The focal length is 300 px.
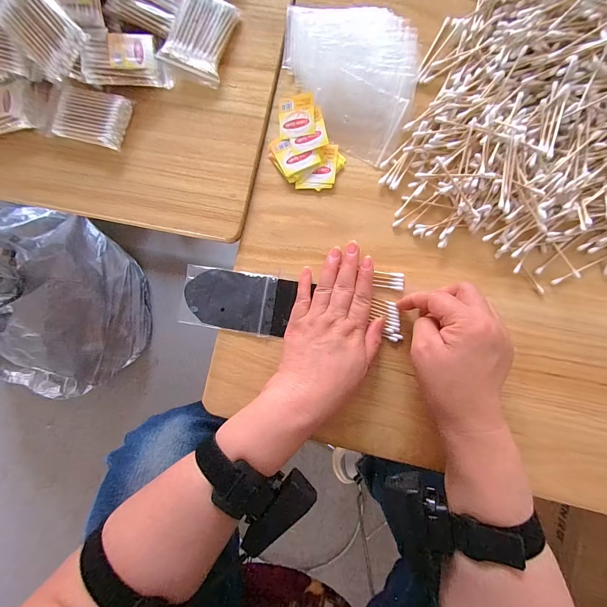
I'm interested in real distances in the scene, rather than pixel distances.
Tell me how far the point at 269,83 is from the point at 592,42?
0.306m

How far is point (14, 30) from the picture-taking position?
304 millimetres

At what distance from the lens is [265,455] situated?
237mm

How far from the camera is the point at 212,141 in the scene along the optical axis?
330 mm

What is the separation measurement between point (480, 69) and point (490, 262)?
0.649ft

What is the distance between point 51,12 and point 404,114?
35.9 cm

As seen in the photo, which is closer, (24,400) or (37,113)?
(37,113)

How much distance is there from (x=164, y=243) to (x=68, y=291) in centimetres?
26.5

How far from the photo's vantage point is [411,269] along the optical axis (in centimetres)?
31.1

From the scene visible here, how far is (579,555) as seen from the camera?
0.475 meters

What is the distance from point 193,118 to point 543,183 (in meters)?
0.366

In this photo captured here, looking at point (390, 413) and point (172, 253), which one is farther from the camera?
point (172, 253)

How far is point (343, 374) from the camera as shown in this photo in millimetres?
263

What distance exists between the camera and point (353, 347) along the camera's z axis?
0.274 m

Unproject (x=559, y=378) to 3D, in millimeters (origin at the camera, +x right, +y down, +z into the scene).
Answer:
(251, 74, 298)

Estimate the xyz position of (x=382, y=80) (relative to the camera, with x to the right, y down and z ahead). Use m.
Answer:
(0.080, -0.226, 0.309)

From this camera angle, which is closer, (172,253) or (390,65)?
(390,65)

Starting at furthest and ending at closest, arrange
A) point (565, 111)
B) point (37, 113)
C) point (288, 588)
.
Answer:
point (288, 588) → point (37, 113) → point (565, 111)

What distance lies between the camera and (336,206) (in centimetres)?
32.2

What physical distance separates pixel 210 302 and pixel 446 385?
0.236m

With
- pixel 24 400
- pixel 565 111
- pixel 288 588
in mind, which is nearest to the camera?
pixel 565 111

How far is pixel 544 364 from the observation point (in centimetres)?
30.0

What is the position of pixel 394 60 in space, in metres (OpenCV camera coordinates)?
(0.092, -0.245, 0.307)
